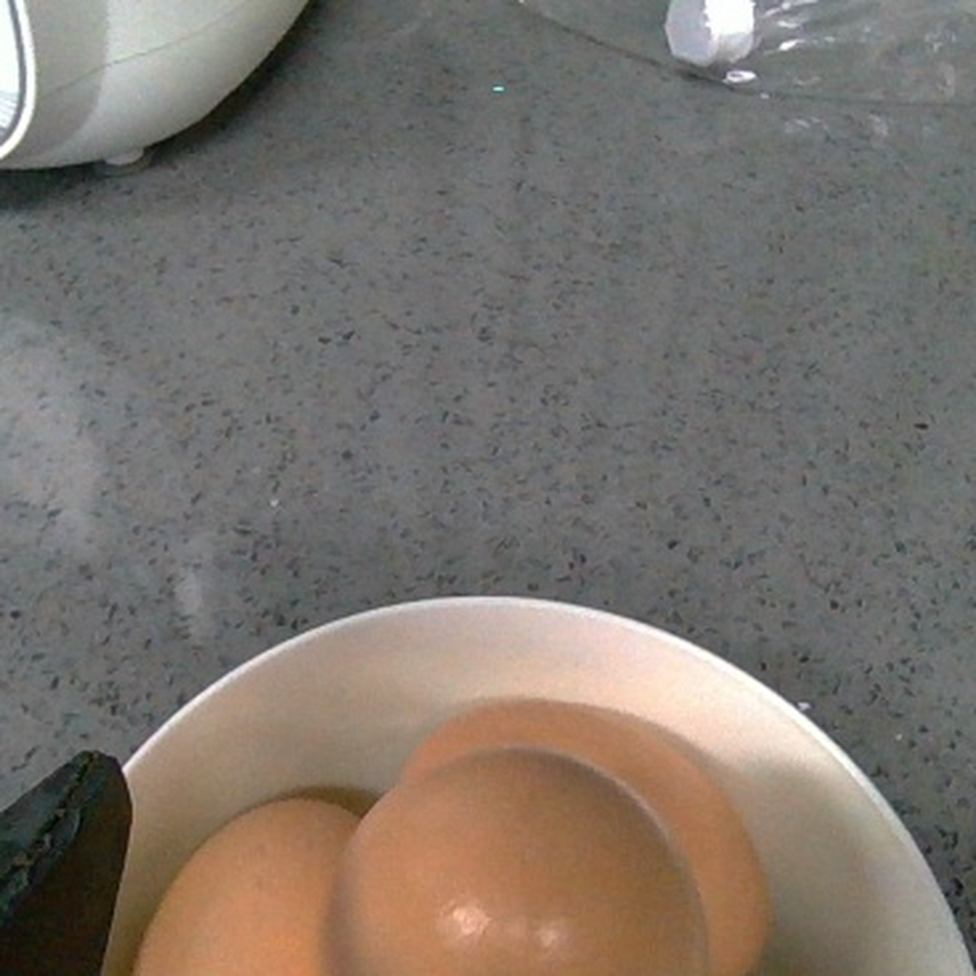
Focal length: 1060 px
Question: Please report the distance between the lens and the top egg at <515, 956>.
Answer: ~3.6 in

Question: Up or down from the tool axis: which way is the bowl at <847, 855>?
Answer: down

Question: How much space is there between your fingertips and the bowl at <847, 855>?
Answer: ~2.5 in

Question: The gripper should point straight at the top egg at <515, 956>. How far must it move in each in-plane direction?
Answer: left by 0.1 in and down by 0.3 in

